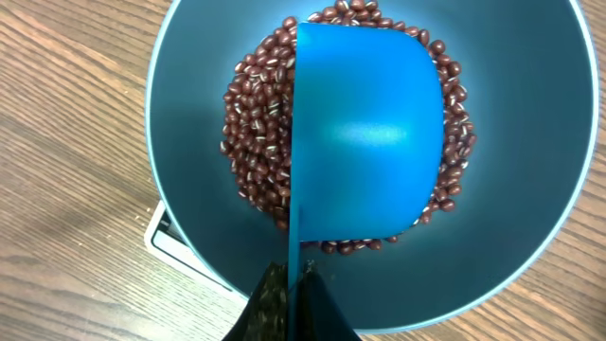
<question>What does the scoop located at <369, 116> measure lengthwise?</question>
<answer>0.078m.</answer>
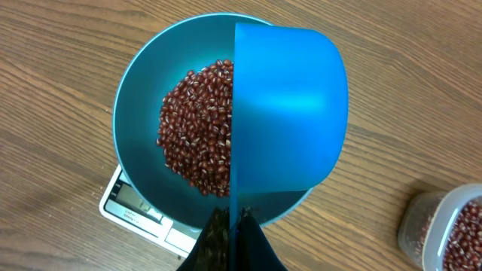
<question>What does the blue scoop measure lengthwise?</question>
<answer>0.074m.</answer>
